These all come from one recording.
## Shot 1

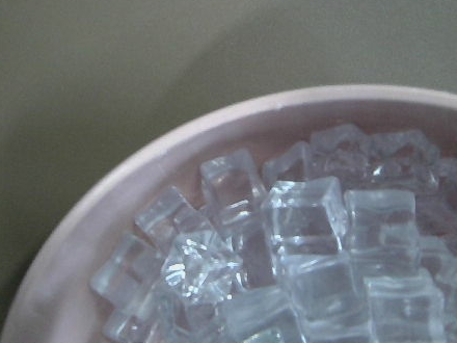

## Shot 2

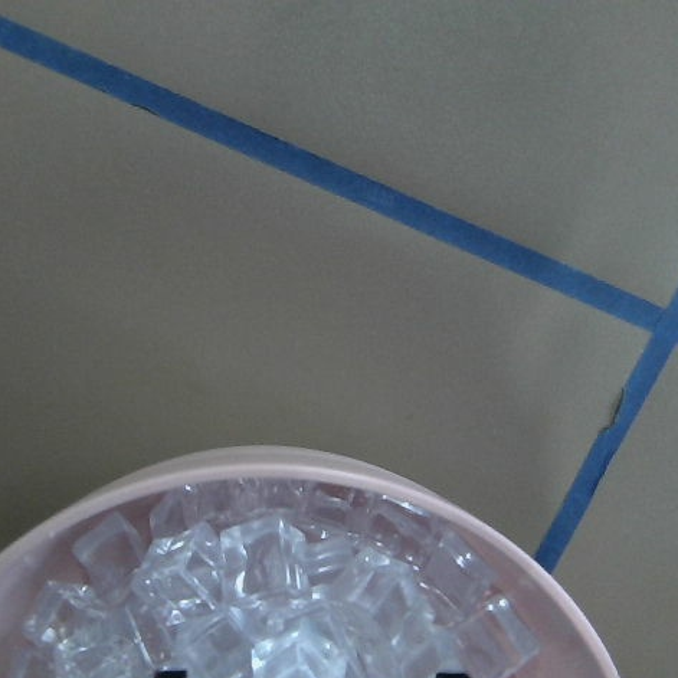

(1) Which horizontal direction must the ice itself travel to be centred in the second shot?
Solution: right
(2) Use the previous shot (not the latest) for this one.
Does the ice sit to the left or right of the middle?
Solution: right
